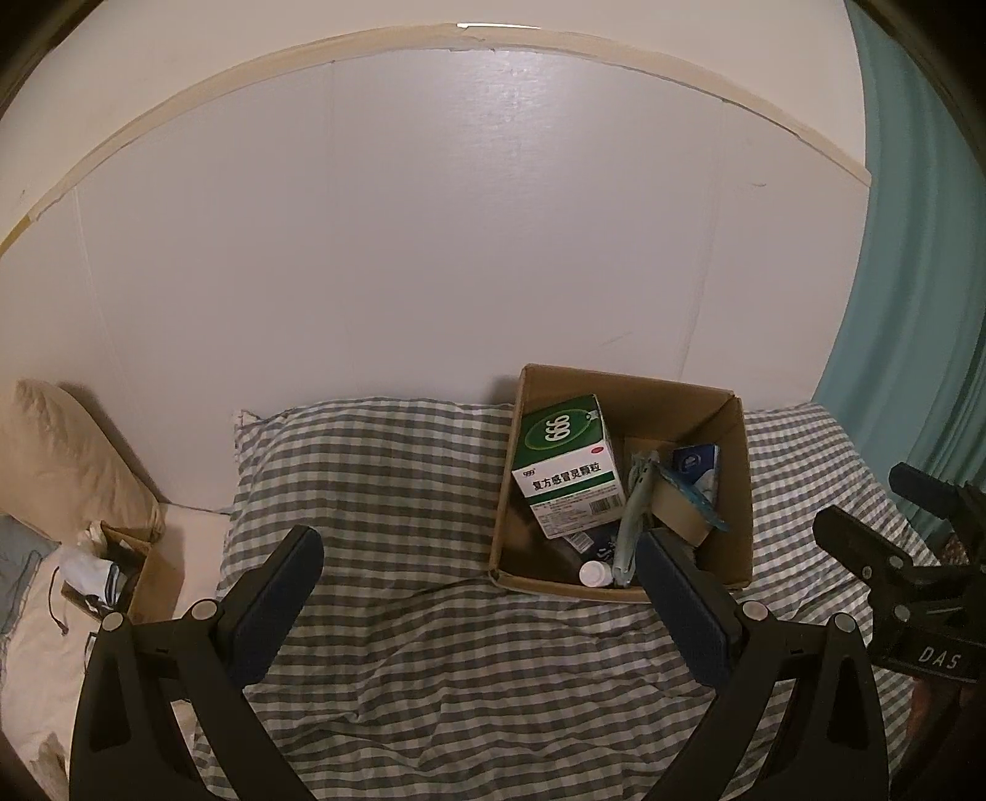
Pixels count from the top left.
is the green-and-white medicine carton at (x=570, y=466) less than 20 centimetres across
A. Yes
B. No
A
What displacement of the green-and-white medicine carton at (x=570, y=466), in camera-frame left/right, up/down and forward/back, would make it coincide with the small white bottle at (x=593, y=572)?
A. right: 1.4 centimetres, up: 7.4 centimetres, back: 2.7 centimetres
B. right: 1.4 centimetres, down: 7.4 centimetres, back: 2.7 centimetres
B
